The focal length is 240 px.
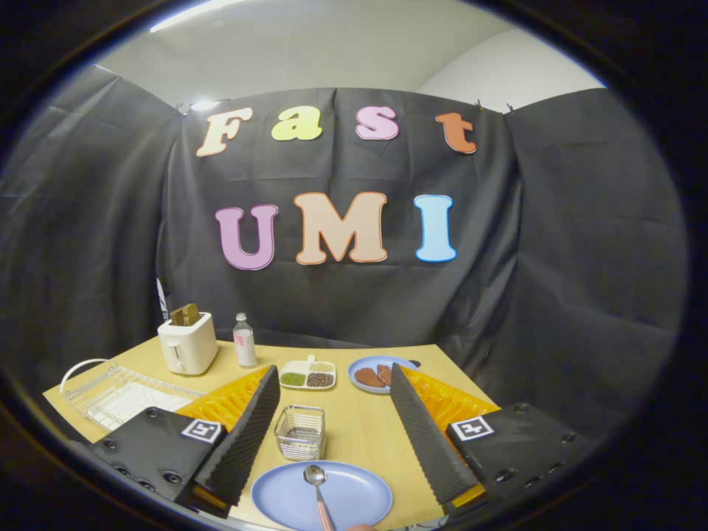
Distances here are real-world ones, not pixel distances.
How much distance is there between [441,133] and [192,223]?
4.259ft

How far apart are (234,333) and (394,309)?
0.609 metres

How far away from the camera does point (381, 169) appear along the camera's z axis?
0.956 meters

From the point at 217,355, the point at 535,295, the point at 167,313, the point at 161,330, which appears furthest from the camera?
the point at 167,313

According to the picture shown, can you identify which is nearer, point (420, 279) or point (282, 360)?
point (282, 360)

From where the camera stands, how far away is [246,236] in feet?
3.130

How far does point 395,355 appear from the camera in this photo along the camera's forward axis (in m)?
0.762

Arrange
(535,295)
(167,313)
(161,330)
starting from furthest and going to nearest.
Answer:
1. (167,313)
2. (535,295)
3. (161,330)

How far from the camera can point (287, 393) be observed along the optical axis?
52.4cm

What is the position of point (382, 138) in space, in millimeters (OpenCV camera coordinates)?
(138, -667, 955)

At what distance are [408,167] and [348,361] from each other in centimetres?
91.3

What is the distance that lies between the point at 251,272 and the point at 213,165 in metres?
0.650

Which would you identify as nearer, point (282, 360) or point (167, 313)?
point (282, 360)

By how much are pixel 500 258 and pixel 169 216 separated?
1591mm

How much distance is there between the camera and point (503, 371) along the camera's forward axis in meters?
0.882

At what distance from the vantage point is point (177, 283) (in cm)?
95.7

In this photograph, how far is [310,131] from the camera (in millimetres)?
947

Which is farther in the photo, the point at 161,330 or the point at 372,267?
the point at 372,267

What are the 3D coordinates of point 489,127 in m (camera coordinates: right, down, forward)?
(0.745, -0.860, 0.939)

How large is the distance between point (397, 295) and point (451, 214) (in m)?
0.460

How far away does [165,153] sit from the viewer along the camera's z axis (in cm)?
88.4

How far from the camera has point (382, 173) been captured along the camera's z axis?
0.957m

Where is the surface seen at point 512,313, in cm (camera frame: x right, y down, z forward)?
(74.2, 24.6, 92.9)
